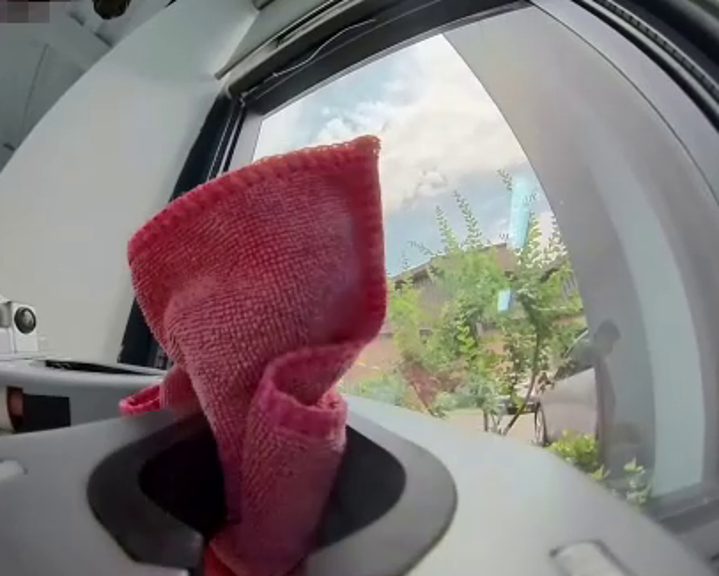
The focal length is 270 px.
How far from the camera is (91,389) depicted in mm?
72

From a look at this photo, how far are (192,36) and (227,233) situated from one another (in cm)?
75.8

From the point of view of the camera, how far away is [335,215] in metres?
0.073

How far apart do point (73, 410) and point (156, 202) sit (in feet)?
1.253

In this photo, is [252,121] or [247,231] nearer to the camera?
[247,231]

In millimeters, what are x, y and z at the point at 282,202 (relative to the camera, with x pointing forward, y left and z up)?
(67, 20, 23)

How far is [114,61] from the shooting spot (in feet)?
0.779

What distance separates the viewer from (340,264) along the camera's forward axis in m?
0.073

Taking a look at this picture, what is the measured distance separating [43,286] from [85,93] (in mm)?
305

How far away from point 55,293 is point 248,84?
562mm

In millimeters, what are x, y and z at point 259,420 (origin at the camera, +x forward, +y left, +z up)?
(63, 24, -35)

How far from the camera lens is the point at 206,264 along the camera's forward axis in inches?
2.48

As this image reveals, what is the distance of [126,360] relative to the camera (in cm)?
26.1

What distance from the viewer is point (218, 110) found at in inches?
18.11

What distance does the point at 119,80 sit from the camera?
253 mm

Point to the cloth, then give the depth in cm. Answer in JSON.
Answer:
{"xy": [259, 346], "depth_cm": 6.5}

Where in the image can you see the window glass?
[480, 277]

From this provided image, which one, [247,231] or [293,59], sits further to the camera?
[293,59]

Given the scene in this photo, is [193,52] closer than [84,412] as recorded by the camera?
No
